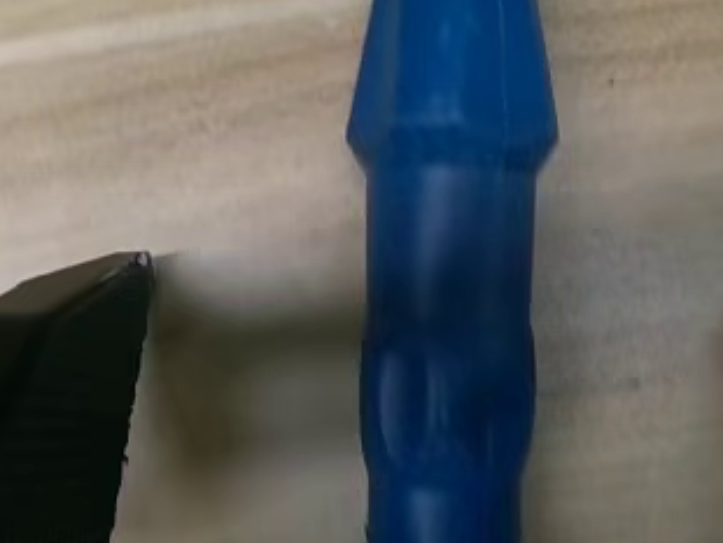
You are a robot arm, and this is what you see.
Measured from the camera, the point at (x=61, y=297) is 8.3 cm away.
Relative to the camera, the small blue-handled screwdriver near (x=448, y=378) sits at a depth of 9.2 cm.
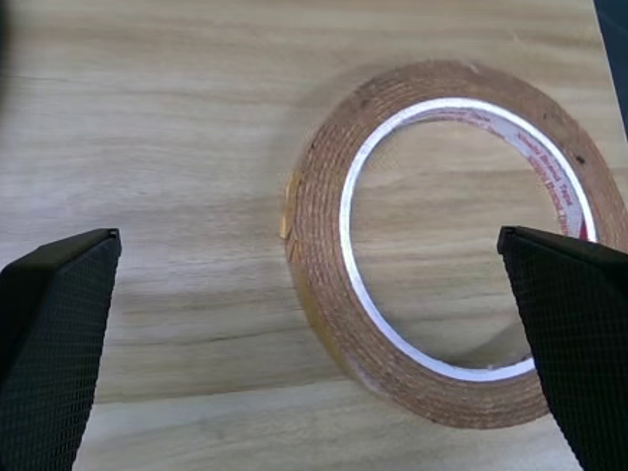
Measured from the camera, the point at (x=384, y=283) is 17.1 cm away.
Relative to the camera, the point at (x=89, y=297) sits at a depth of 8.6 cm.
